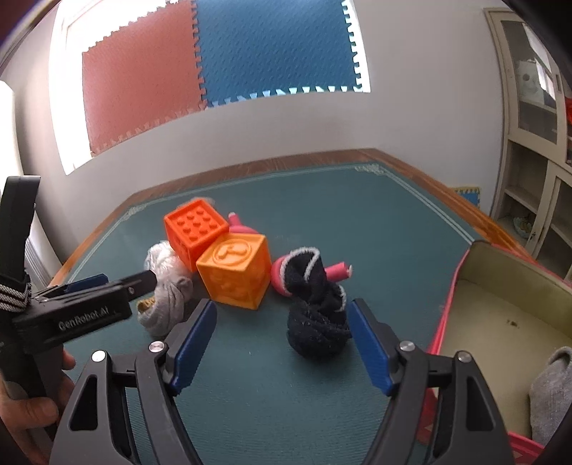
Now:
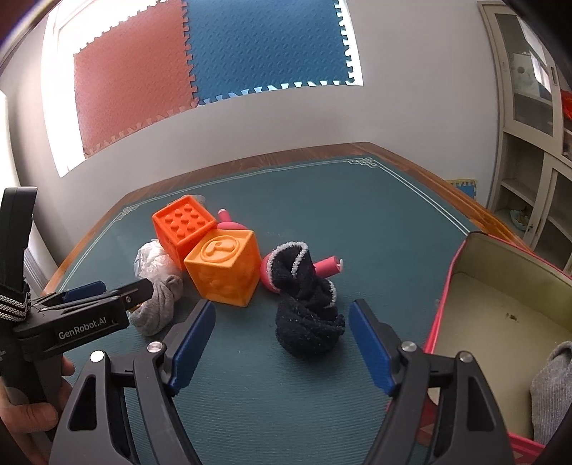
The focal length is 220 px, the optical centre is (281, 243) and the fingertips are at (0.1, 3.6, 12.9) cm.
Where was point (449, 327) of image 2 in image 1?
[453, 332]
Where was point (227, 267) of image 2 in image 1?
[240, 270]
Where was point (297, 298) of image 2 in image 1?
[308, 302]
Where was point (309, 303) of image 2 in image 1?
[320, 307]
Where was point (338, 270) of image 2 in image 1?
[348, 275]
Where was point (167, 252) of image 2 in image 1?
[177, 254]
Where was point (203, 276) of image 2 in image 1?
[214, 278]
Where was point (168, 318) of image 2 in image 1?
[178, 319]
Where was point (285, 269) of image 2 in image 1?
[298, 274]
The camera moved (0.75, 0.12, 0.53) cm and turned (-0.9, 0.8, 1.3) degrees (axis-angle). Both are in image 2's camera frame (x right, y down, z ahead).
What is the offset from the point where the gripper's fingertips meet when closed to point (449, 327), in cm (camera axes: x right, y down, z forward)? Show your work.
In image 1: (453, 332)
Lens distortion: too large to triangulate
Depth by eye ≈ 13.7 cm
Right of the camera ≈ 14.4 cm
Down from the camera ≈ 7.2 cm
Offset = (right, down, depth) - fingertips = (14.4, 7.2, 13.7) - (0.1, 3.6, 12.9) = (14.3, 3.6, 0.8) cm
Between the fingers? no
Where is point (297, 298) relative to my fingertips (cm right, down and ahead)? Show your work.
In image 1: (308, 302)
Lens distortion: small
Corrected for the turn = (308, 302) rotated by (0.9, -0.8, -1.3) degrees = (306, 298)
Disparity in x = 306 - 297 = 9 px, too small to triangulate
Depth by eye ≈ 15.2 cm
Right of the camera = (x - centre x) * depth / focal length = (297 - 281) * 15.2 / 220 = 1.1 cm
Down from the camera = (y - centre y) * depth / focal length = (298 - 243) * 15.2 / 220 = 3.8 cm
Offset = (right, down, depth) - fingertips = (1.1, 3.8, 15.2) - (0.1, 3.6, 12.9) = (1.0, 0.2, 2.3) cm
Between the fingers? no
